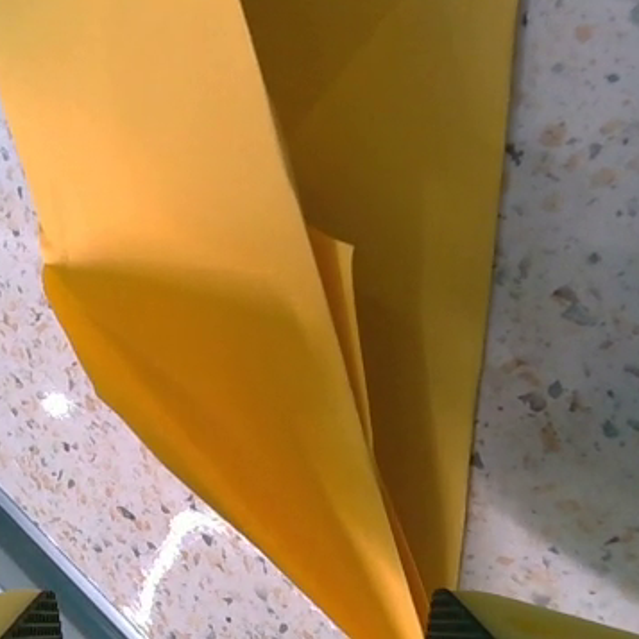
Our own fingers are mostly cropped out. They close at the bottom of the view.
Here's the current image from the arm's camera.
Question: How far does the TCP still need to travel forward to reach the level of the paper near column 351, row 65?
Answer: Roughly 0.041 meters.

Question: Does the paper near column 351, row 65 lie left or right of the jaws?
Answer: Right.

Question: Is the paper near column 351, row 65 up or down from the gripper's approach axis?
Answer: Up.

